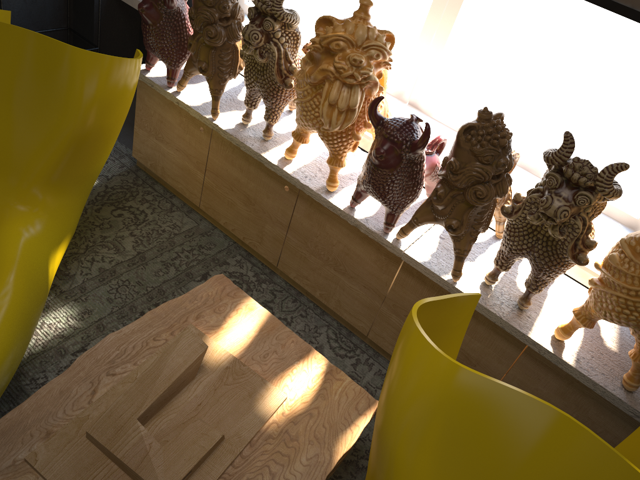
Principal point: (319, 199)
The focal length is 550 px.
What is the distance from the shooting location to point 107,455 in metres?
1.24

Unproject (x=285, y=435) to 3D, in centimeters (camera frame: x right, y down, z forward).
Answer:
(-9, 60, 141)

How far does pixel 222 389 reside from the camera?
145 centimetres

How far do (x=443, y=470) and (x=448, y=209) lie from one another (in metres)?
0.77

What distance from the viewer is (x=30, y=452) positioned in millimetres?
1212

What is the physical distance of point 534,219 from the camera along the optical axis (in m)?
1.46

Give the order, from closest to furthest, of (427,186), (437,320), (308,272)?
(437,320)
(427,186)
(308,272)

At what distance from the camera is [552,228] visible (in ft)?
4.72

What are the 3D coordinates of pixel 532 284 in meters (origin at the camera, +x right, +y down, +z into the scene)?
(0.63, 0.25, 1.63)

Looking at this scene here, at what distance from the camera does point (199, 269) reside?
220 cm

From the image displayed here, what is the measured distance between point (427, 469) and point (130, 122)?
2.41 m

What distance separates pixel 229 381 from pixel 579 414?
104cm

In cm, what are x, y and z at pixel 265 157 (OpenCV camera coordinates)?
(-20, -15, 200)

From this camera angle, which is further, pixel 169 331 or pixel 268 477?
pixel 169 331

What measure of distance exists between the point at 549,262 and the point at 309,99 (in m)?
0.85

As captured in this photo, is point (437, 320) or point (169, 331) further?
point (169, 331)

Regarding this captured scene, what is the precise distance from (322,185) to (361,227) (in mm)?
222

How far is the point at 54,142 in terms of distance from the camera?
1618 millimetres

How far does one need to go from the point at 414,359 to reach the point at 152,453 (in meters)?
0.64

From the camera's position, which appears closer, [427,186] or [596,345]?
[596,345]

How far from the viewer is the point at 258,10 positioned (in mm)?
1804

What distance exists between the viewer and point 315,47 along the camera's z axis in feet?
5.36

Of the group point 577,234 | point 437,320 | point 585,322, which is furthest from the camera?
point 585,322
